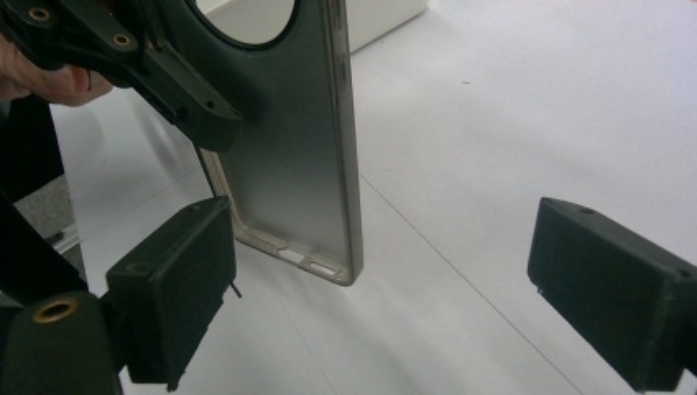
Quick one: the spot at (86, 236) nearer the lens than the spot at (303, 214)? no
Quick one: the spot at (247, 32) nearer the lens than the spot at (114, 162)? yes
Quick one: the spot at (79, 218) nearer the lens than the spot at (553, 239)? no
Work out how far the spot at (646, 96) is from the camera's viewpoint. about 24.4 cm
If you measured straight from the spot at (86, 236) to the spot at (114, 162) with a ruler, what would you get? about 7.6 cm
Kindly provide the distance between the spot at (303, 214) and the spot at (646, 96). about 24.9 cm
